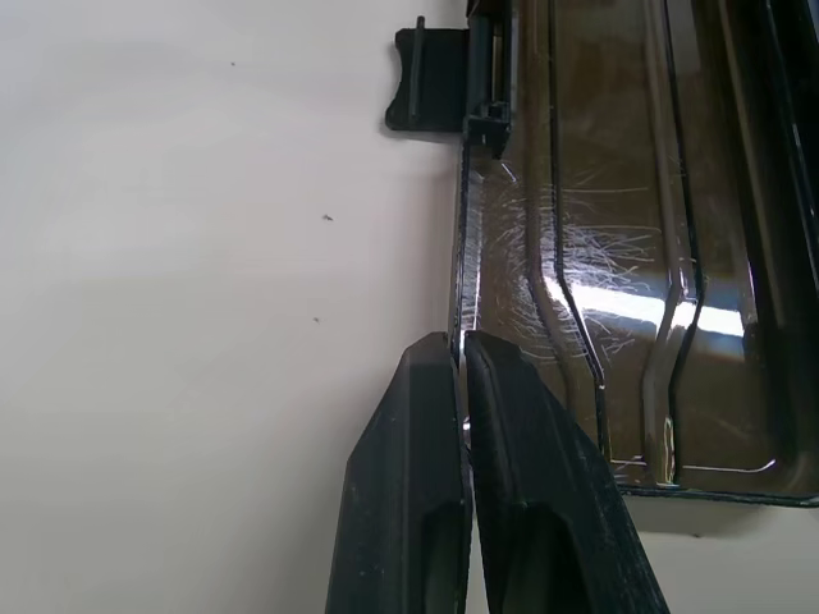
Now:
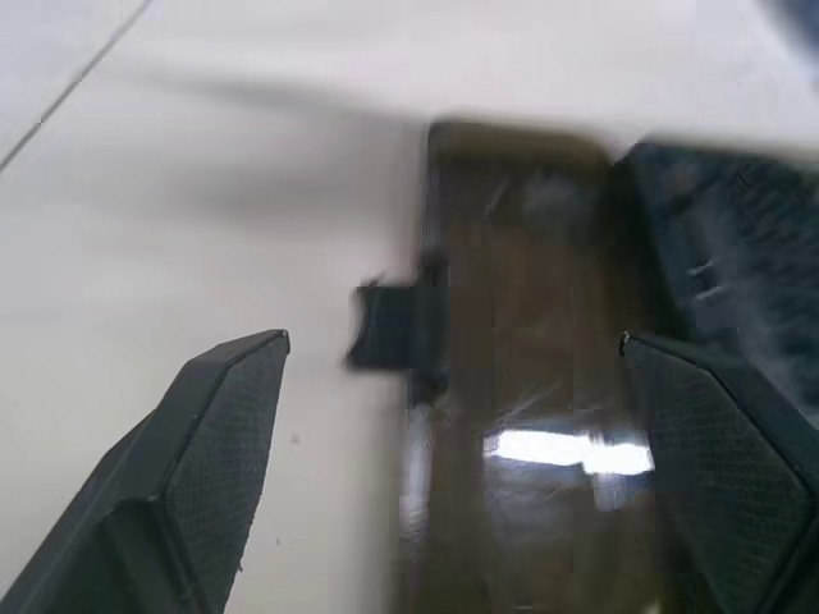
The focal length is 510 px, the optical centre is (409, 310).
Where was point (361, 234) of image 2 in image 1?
out of view
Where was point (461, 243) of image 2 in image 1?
out of view
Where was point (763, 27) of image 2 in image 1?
out of view
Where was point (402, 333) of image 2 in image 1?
[452, 91]
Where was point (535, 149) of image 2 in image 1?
out of view
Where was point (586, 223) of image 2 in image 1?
out of view
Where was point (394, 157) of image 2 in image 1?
out of view
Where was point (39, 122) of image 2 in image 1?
out of view
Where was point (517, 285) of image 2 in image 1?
[594, 37]
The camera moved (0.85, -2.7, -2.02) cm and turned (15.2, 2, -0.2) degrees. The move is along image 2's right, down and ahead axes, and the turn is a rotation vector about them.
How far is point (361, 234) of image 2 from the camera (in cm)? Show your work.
Match in image 1: out of view, so can't triangulate
Depth ≈ 17.8 cm
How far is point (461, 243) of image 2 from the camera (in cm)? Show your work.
Match in image 1: out of view, so can't triangulate
Depth ≈ 17.9 cm
